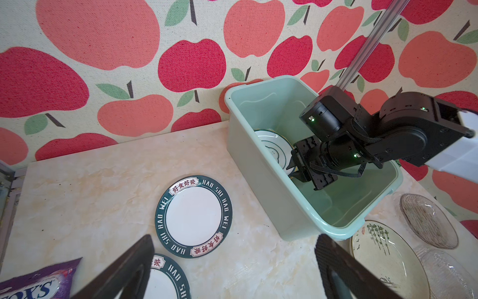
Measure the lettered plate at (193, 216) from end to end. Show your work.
True size ≈ 17.9 cm
Endpoints: (166, 189), (220, 243)
Size in pixels = √((220 − 166)² + (243 − 189)²) = 76 px
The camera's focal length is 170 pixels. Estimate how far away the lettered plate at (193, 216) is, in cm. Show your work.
Depth = focal length × true size / size in pixels = 170 × 17.9 / 76 = 40.0 cm
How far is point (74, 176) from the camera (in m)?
0.421
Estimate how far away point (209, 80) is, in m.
0.500
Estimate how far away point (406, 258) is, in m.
0.413
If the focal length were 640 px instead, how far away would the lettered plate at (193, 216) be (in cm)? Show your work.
Depth = focal length × true size / size in pixels = 640 × 17.9 / 76 = 150.7 cm
